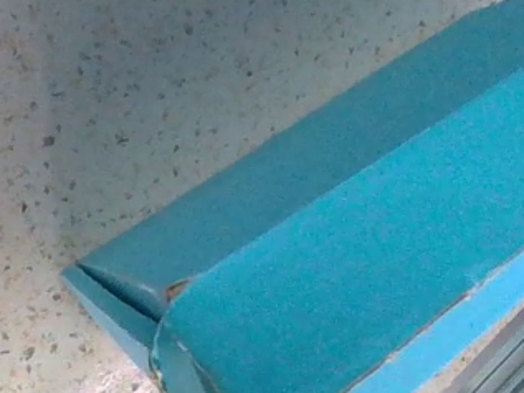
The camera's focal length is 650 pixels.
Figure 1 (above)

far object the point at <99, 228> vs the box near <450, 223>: The point at <99, 228>
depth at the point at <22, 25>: 8 inches
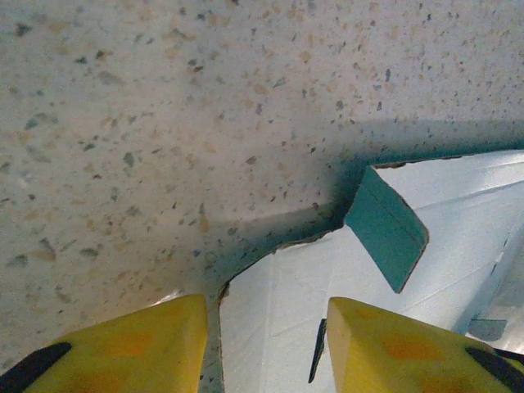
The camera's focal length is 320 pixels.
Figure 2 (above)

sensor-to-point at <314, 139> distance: 4 inches
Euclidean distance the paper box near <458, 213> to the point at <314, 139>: 5 inches
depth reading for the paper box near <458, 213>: 7 inches
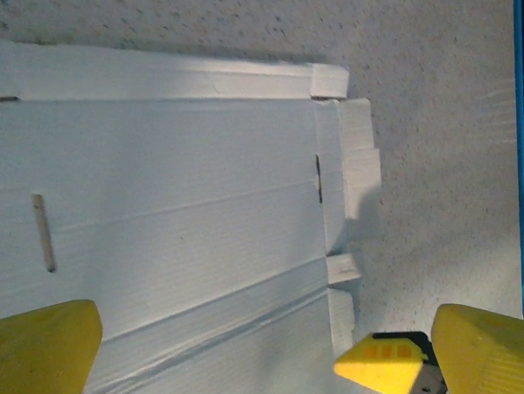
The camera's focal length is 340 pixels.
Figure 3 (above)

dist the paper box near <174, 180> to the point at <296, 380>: 7 inches
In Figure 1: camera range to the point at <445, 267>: 4 inches
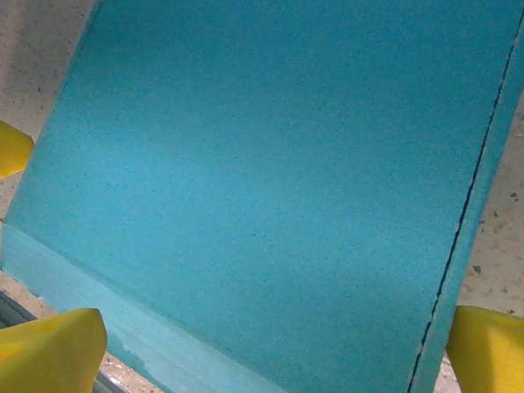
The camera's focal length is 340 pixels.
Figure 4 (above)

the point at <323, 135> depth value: 4 inches
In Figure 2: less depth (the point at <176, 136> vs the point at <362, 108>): The point at <176, 136>
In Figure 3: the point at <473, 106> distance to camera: 18 inches
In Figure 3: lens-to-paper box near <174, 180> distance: 8 inches
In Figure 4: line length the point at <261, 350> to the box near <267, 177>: 2 inches
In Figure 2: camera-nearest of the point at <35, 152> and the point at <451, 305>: The point at <35, 152>
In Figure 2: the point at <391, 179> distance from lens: 5 inches
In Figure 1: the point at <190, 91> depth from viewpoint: 9 inches
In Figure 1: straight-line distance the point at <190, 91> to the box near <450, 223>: 5 inches
